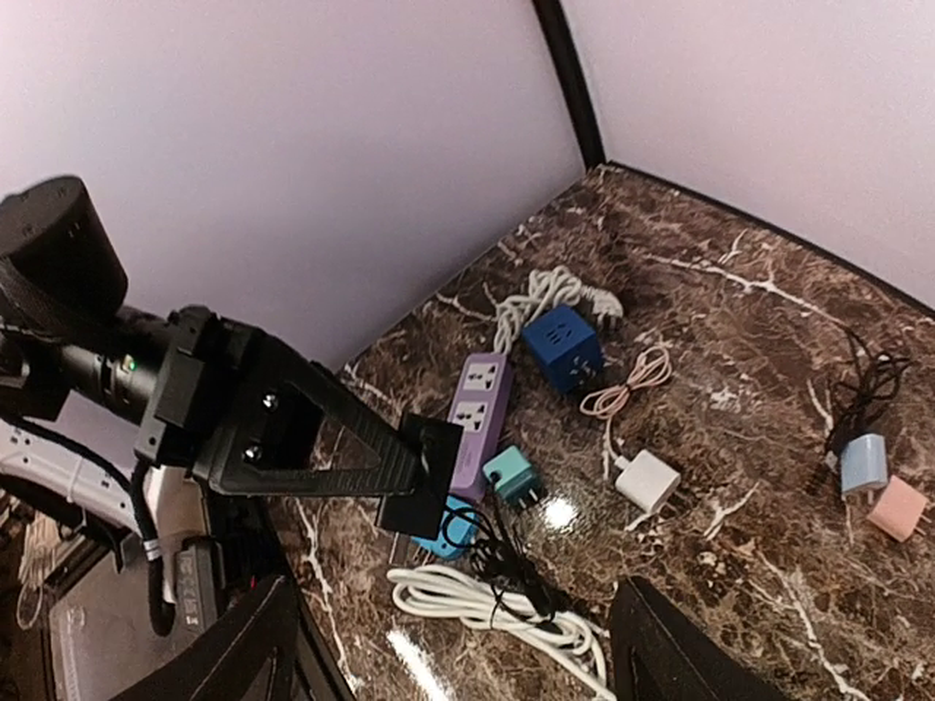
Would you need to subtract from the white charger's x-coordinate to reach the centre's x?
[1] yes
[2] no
1

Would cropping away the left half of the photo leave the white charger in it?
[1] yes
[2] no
1

